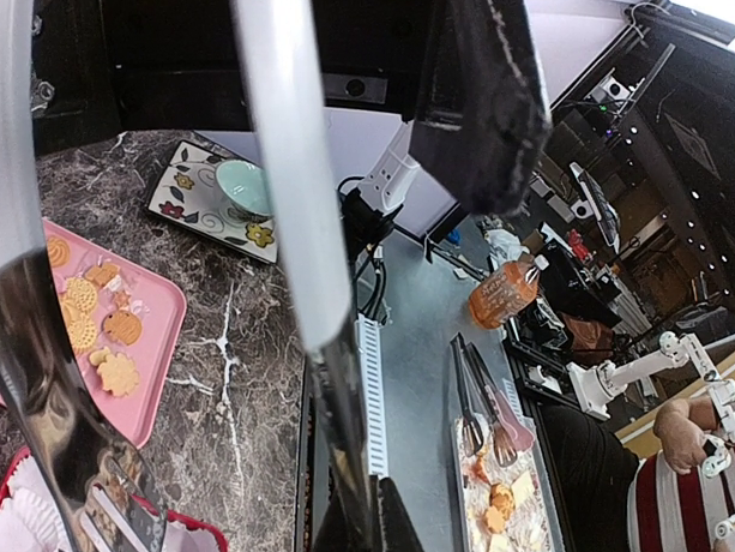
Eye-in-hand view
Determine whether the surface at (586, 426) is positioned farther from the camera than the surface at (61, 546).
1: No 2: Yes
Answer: 2
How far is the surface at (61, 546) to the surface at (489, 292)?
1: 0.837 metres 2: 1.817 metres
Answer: 1
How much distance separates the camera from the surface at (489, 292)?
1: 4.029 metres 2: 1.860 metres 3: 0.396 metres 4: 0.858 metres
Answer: 4
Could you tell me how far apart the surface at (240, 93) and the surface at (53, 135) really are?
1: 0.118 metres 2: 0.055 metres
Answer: 2
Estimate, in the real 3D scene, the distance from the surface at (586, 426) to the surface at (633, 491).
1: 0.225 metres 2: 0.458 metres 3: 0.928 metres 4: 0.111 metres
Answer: 1
